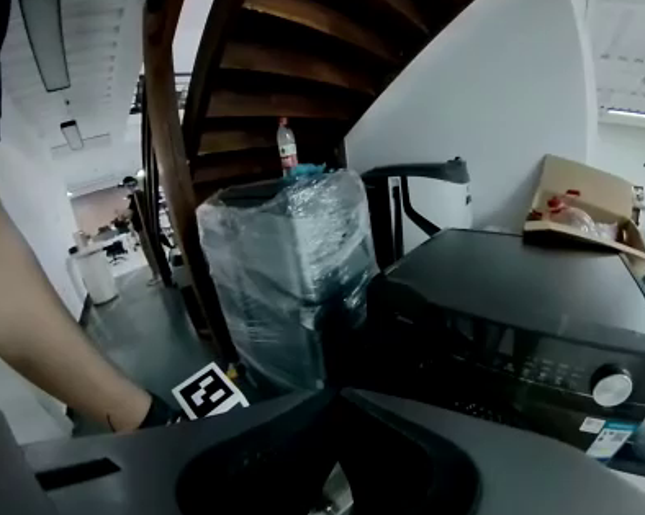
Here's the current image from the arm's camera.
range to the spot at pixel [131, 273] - 418.8 centimeters
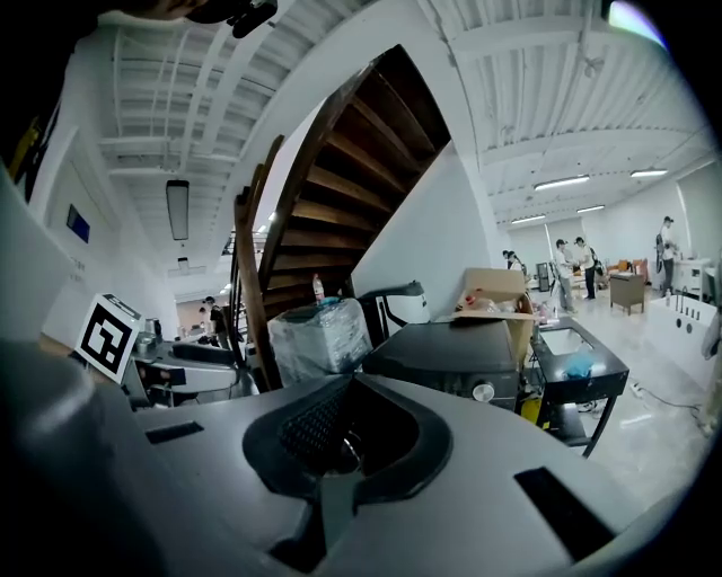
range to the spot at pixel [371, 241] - 210.1 centimeters
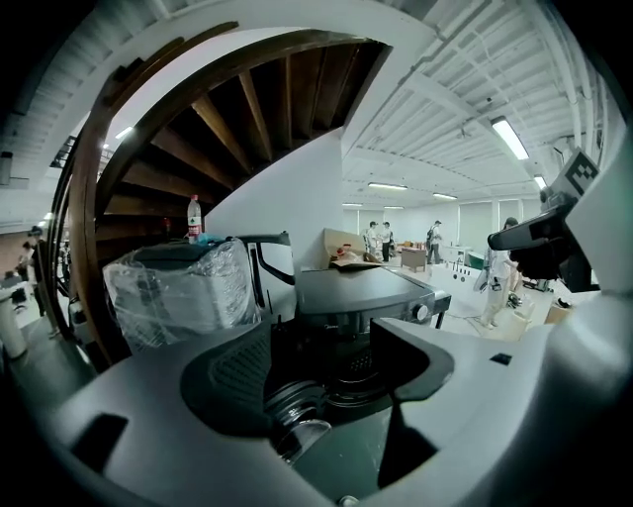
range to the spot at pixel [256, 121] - 82.8 centimeters
